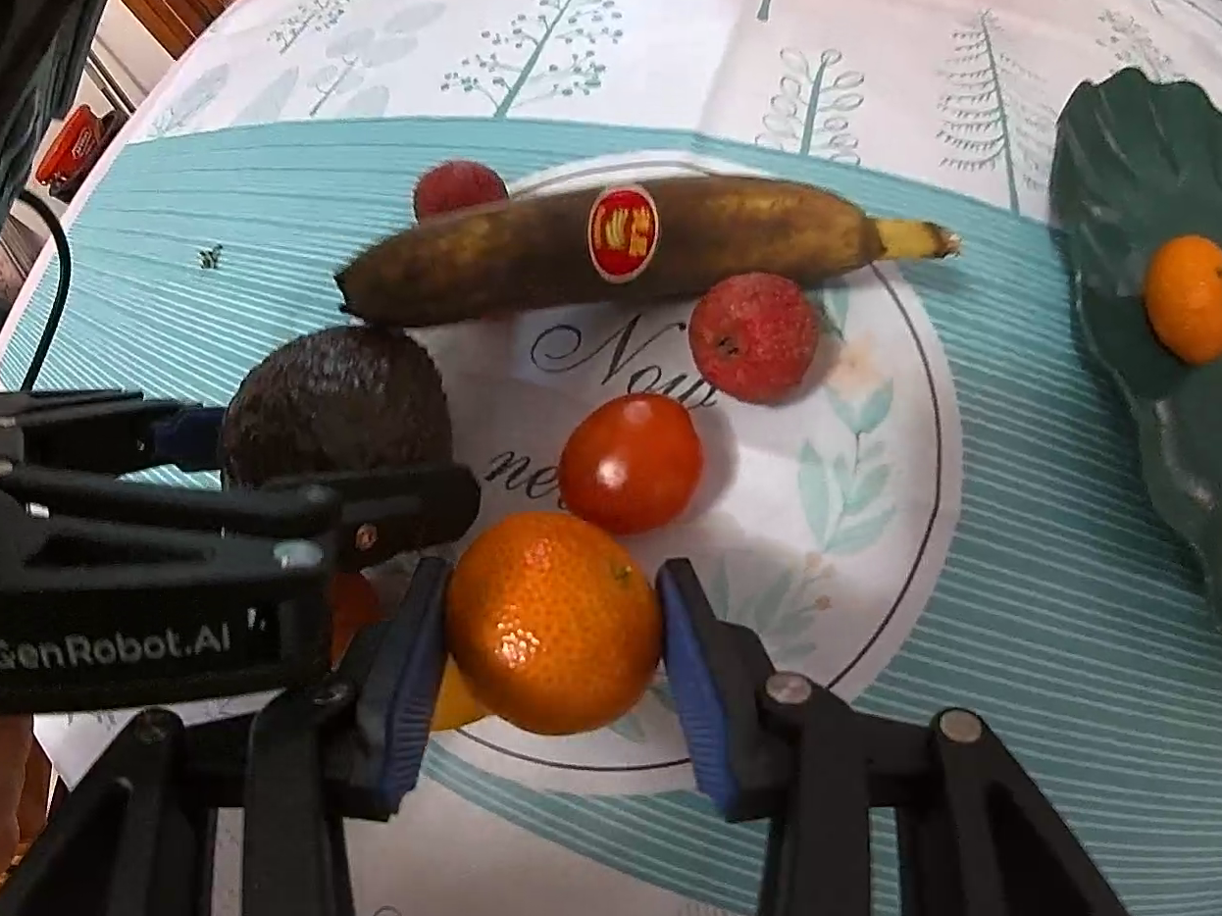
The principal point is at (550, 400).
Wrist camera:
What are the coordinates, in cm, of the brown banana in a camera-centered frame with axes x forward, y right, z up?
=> [14.8, -0.1, 4.3]
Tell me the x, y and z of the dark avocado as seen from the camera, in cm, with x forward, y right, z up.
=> [13.0, -4.7, 0.4]
